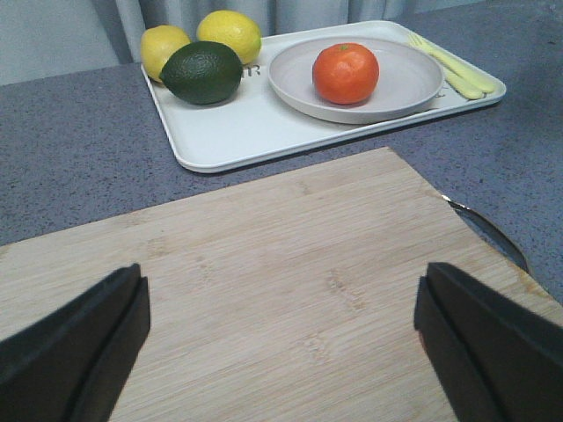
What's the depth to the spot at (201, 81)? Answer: 435 mm from the camera.
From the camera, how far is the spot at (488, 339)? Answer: The camera is 83 mm from the spot at (488, 339).
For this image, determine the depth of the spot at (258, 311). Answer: That's 262 mm.
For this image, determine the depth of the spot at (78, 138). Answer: 427 mm or so.
